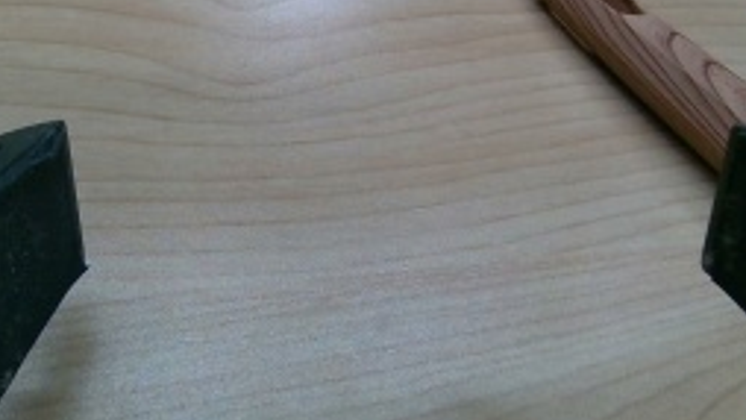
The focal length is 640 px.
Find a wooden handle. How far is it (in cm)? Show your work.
Position in the image: (694, 95)
Opposite edges: (641, 94), (685, 39)
Span in pixels = √((685 − 641)² + (94 − 39)²) = 70 px
True span ≈ 1.8 cm
Depth = focal length × true span / span in pixels = 640 × 1.8 / 70 = 16.5 cm
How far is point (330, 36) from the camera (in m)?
0.16
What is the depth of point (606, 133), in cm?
16.0
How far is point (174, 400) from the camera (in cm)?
10.2
